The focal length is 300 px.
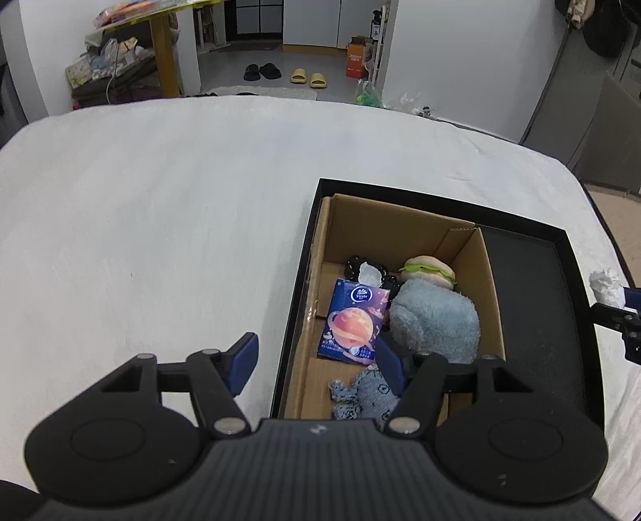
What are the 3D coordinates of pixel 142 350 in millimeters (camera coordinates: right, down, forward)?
(-191, 91, 276)

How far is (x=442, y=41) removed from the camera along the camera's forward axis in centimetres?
107.9

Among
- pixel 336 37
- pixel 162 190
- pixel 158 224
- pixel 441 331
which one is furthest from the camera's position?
pixel 336 37

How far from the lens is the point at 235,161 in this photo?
0.47m

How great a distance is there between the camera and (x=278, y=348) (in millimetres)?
292

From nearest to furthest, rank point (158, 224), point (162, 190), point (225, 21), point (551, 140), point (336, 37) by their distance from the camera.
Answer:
point (158, 224), point (162, 190), point (551, 140), point (336, 37), point (225, 21)

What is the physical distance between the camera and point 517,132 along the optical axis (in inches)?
55.16

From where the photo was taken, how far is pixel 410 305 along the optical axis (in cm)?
23.7

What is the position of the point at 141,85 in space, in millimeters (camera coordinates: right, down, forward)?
(-830, -853, 1034)

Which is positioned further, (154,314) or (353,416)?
(154,314)

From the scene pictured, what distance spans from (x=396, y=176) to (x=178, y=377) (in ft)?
1.52

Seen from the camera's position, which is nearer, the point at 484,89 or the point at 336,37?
the point at 484,89

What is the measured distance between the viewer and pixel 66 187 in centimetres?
42.7

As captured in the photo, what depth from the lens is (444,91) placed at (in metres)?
1.32

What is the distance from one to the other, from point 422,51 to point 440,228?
1429 mm

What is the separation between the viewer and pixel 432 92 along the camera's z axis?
134.1cm

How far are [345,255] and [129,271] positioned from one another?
0.897 feet

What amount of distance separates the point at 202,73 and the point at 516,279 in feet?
8.25

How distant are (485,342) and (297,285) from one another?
0.19 metres

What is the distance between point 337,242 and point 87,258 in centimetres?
35.4

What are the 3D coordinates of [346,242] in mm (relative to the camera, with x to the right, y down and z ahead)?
(31, -25, 311)

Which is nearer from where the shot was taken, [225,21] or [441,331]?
[441,331]

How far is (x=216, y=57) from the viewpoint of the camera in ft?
7.06
